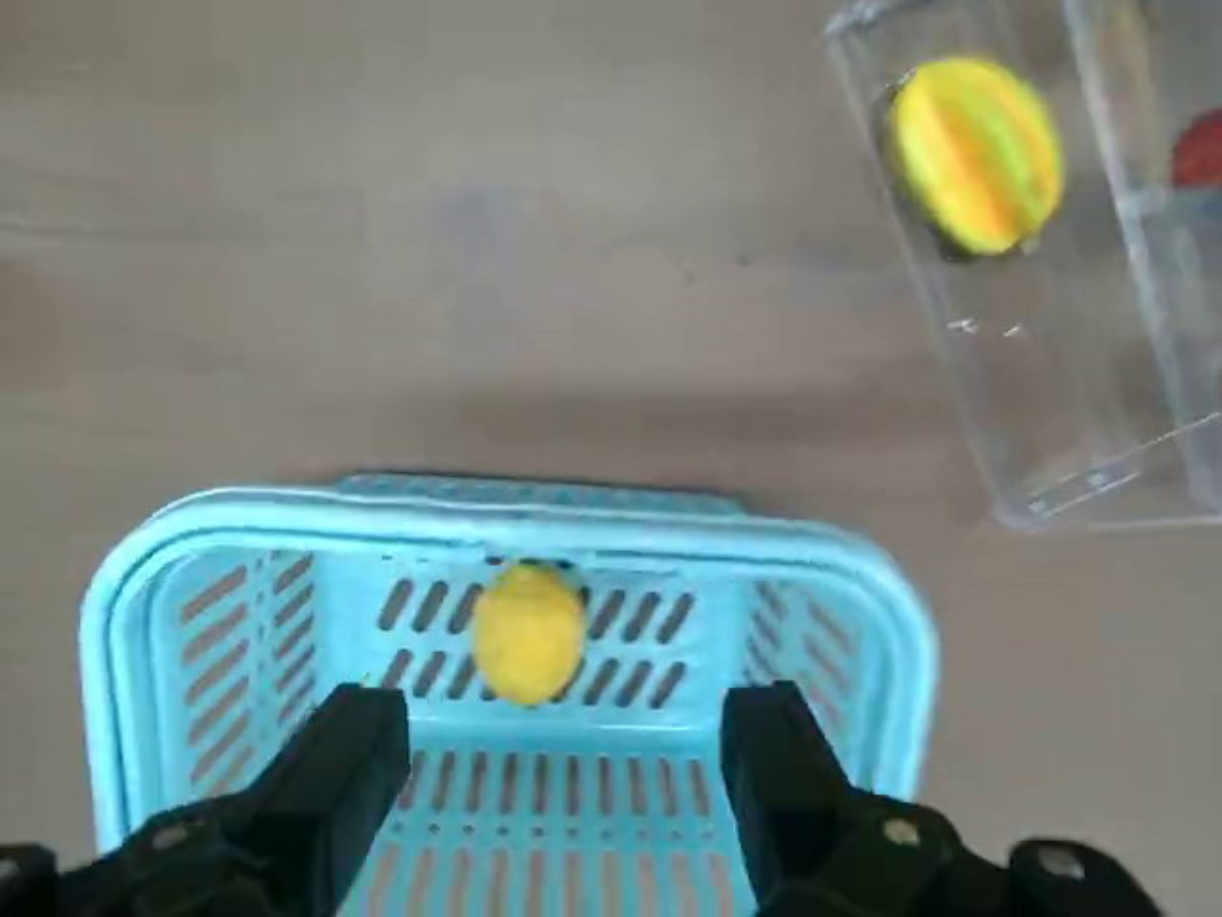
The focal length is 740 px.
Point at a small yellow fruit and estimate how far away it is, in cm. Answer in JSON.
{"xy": [527, 633], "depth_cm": 40.6}
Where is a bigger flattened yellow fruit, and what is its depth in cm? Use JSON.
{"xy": [976, 151], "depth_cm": 35.9}
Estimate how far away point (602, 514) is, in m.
0.279
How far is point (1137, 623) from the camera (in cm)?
49.0
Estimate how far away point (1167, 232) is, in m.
0.373
